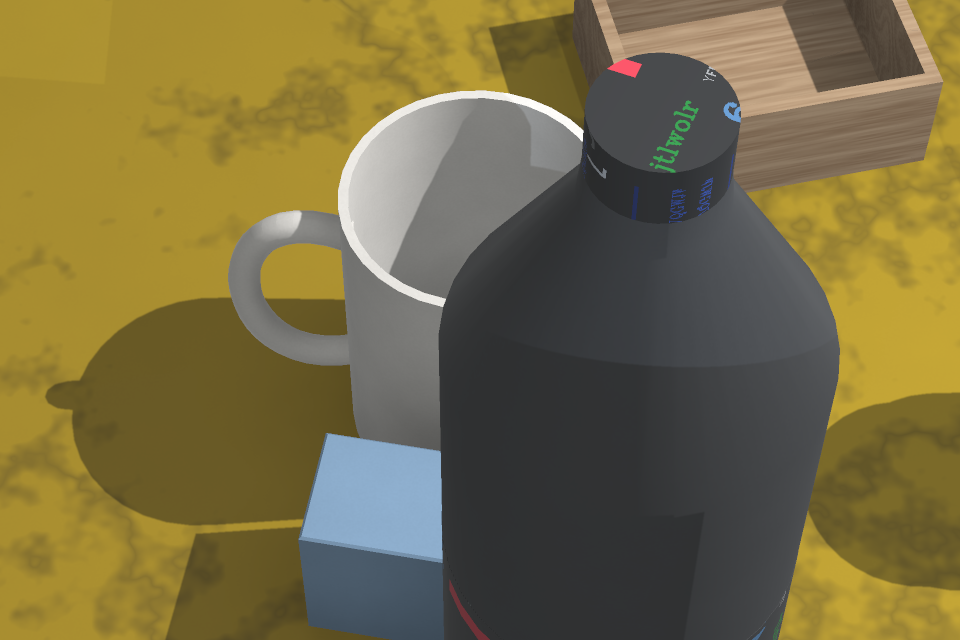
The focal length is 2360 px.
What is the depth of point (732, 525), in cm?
50.4
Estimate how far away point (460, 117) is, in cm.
72.2
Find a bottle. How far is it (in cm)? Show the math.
Position in the image: (633, 388)
Edges: (439, 346), (839, 346)
Size in pixels = 839 - 439 = 400 px
Actual size: about 8.7 cm
Distance = focal length * actual size / size in pixels = 2360 * 8.7 / 400 = 51.3 cm
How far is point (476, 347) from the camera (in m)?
0.500
